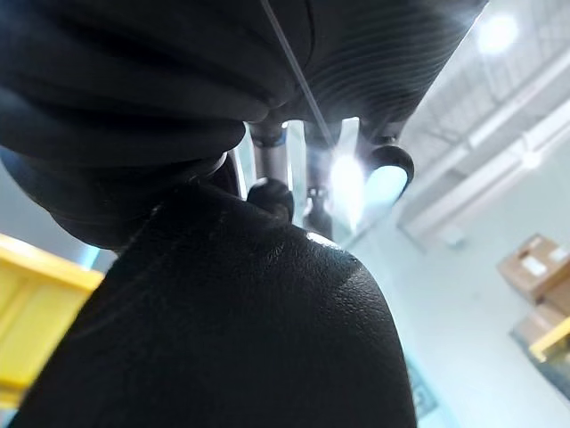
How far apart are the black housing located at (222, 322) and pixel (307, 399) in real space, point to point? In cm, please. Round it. Somewhere around 2 centimeters.
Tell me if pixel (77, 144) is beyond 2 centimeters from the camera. yes
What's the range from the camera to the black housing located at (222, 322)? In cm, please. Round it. Its depth is about 5 centimeters.
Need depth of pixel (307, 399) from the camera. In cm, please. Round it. The depth is 4 centimeters.
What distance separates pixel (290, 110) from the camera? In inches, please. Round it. Estimated at 4 inches.
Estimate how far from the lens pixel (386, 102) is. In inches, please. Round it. Approximately 4 inches.
